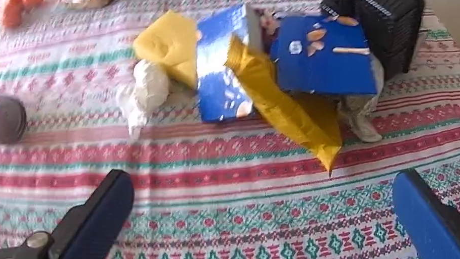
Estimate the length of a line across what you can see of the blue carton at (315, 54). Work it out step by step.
Physical span ≈ 8.0 cm
Edges: (269, 49), (374, 61)
Apparent span = √((374 - 269)² + (61 - 49)²) = 106 px
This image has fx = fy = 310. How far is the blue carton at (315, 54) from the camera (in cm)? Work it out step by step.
Depth = focal length × physical span / apparent span = 310 × 8.0 / 106 = 23.4 cm
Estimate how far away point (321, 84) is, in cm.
20.7
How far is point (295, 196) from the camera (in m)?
0.225
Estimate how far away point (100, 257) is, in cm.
7.8
